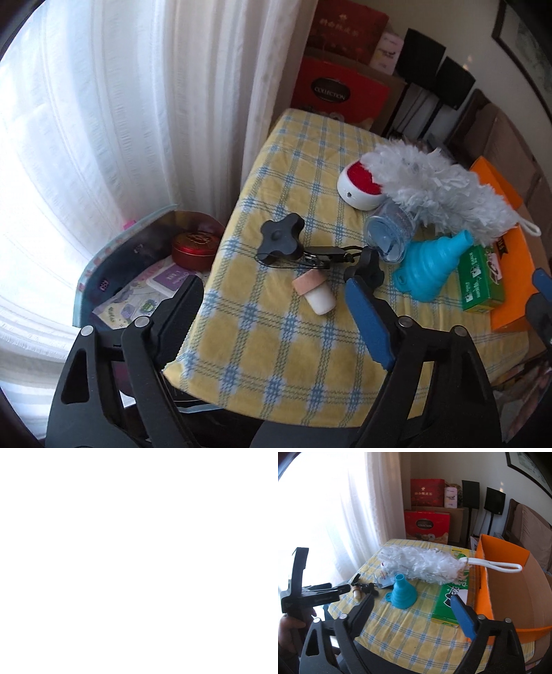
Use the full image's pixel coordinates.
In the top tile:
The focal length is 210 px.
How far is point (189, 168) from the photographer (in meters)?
0.389

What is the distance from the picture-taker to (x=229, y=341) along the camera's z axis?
0.123 metres

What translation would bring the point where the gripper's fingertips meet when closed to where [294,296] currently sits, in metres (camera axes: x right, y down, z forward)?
(0.015, 0.020, 0.017)

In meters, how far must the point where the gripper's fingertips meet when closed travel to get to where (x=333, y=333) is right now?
0.062

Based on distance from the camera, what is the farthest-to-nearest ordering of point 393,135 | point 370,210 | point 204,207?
point 393,135 > point 204,207 > point 370,210

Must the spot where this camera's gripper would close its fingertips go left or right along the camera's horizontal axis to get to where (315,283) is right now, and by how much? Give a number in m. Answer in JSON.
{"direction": "right", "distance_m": 0.028}

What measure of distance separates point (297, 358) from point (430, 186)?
0.167 meters

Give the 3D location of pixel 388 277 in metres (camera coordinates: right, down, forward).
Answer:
(0.104, 0.050, 0.168)

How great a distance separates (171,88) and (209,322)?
0.969ft

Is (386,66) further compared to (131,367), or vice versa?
(386,66)

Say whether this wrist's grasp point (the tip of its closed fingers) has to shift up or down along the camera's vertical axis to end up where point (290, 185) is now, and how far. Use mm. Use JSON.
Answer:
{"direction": "up", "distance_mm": 72}

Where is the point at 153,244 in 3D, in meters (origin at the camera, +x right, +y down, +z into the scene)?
(-0.245, 0.045, 0.383)

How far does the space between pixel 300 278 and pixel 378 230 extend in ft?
0.252

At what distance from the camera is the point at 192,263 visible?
377 mm

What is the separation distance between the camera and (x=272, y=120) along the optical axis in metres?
0.359

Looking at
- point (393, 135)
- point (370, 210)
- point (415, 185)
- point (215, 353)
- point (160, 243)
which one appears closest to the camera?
point (215, 353)

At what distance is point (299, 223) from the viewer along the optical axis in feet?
0.509

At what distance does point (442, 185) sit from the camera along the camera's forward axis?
13.3 centimetres

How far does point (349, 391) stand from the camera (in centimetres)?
10.6

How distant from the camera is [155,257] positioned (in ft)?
1.280

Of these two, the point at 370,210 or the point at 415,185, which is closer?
the point at 415,185

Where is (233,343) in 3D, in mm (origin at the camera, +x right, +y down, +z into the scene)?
(-27, 79, 122)

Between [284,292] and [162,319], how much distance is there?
9.7cm

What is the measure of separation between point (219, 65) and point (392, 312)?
13.13 inches

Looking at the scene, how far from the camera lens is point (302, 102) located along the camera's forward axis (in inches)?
21.77

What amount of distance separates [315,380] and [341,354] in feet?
0.087

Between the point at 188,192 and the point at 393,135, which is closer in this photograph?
the point at 188,192
